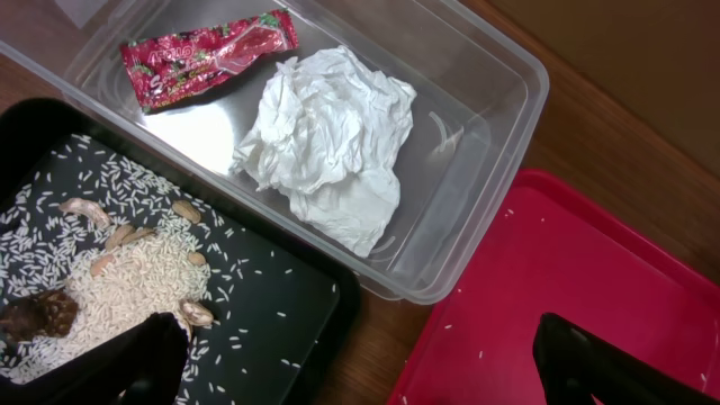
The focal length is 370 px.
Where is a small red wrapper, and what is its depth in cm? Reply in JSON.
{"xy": [178, 63], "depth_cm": 28.8}
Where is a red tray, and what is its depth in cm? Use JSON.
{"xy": [560, 262], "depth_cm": 34.1}
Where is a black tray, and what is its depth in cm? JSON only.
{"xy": [38, 124], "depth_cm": 25.7}
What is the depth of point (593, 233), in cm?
35.2
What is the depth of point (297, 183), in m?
0.272
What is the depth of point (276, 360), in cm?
28.0
